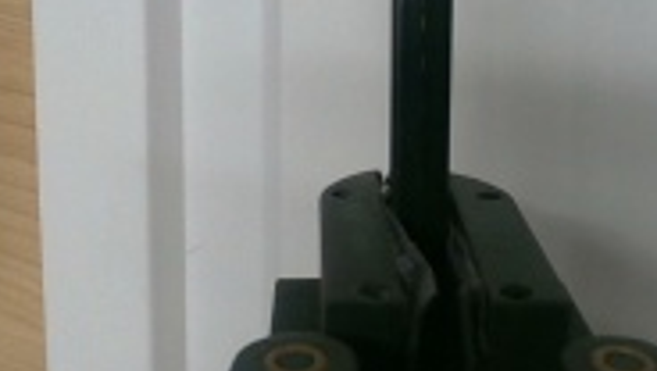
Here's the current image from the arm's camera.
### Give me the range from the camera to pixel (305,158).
approx. 19.8 centimeters

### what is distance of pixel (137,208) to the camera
approx. 22.4 centimeters

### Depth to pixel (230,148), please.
approx. 21.0 centimeters

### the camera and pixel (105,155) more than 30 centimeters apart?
nope

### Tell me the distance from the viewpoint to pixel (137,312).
approx. 22.9 centimeters

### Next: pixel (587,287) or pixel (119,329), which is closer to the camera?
pixel (587,287)

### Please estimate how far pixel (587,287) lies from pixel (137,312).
approx. 12.9 centimeters

